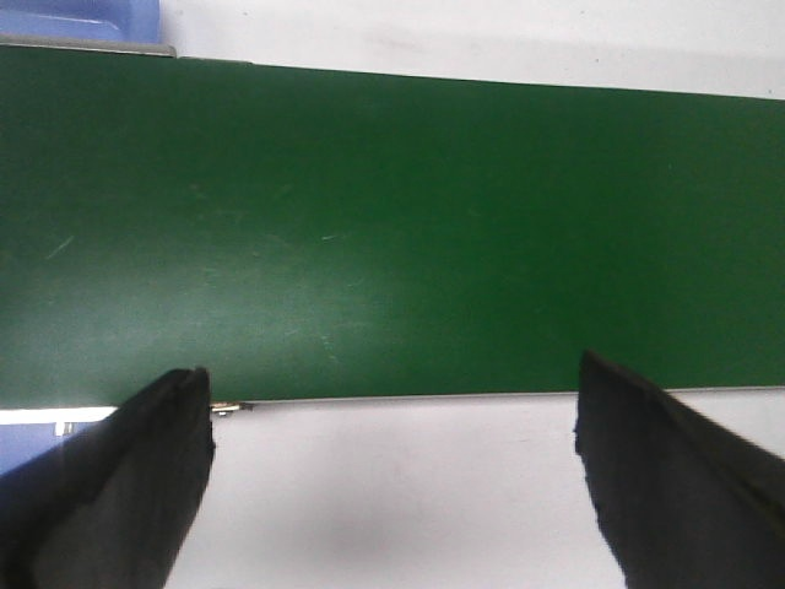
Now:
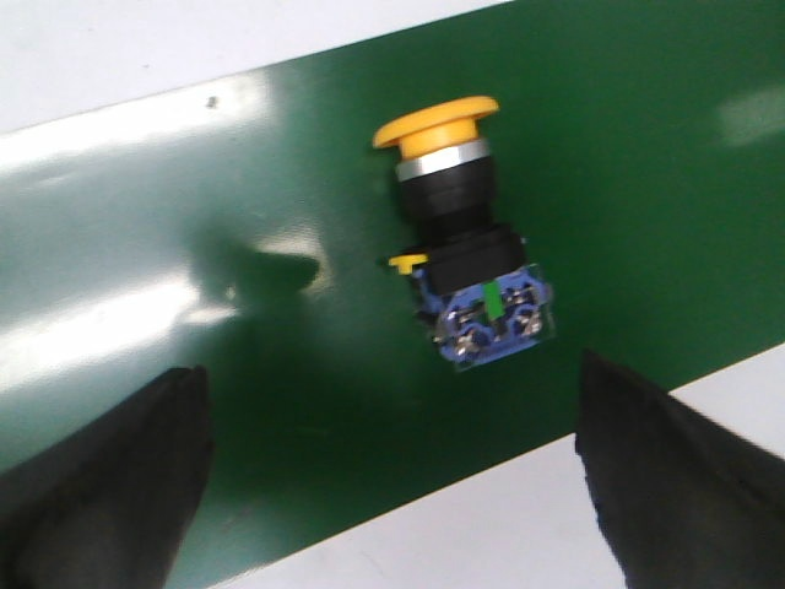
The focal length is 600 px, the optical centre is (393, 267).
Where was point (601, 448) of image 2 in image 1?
on the gripper
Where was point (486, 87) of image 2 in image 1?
out of view
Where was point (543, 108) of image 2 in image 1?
out of view
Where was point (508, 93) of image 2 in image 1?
out of view
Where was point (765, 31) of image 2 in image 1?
out of view
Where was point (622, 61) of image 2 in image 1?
out of view
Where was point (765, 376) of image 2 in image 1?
out of view
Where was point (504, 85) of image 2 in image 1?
out of view
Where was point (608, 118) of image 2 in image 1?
out of view
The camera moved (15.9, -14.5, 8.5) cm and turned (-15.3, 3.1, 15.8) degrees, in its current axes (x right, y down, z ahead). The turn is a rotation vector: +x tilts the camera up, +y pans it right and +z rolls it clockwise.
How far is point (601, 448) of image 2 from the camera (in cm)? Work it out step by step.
Match in image 1: it moves with the camera, so can't triangulate
Depth by eye ≈ 10.8 cm
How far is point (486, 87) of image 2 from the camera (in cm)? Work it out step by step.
Match in image 1: out of view, so can't triangulate
Depth by eye ≈ 19.4 cm
